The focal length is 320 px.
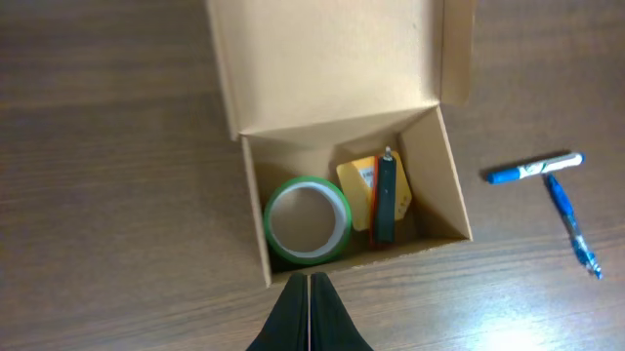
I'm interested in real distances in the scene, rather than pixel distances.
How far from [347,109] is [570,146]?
35.8 cm

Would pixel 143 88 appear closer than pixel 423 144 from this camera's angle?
No

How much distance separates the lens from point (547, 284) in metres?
0.399

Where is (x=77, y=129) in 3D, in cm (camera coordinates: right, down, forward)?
(-27.1, -5.4, 36.1)

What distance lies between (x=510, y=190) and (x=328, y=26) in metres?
0.322

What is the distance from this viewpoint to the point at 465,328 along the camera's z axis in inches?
14.88

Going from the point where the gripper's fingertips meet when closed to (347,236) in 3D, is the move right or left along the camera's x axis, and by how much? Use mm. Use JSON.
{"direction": "right", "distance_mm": 36}

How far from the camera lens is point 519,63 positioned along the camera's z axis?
0.444m

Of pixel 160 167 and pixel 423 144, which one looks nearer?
pixel 423 144

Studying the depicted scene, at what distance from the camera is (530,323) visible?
15.29 inches

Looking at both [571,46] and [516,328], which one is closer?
[516,328]

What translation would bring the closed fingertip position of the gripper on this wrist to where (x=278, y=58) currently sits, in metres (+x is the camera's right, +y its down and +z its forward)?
(-0.027, -0.131, 0.167)

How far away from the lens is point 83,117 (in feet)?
1.195

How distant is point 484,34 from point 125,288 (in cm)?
56.1

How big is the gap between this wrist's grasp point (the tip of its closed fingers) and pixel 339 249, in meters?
0.235

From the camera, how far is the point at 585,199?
0.423 meters

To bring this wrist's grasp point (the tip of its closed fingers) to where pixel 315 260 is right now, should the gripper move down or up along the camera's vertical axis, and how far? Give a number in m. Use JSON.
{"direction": "down", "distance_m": 0.052}

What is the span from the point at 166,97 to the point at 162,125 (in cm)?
3.4

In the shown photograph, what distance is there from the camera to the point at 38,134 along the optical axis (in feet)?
1.167

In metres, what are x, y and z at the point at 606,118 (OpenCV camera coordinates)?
(0.419, -0.082, 0.447)

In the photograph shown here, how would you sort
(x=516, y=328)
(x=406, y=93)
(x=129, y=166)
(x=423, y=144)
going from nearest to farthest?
(x=406, y=93), (x=423, y=144), (x=129, y=166), (x=516, y=328)

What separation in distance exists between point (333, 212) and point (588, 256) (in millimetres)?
336

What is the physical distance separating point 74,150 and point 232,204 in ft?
0.620

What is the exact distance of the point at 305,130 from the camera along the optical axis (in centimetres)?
30.0

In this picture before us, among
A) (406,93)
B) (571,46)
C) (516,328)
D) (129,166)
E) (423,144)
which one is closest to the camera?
(406,93)

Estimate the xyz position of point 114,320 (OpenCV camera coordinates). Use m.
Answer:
(-0.212, 0.155, 0.336)

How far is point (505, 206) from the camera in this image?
0.408 m
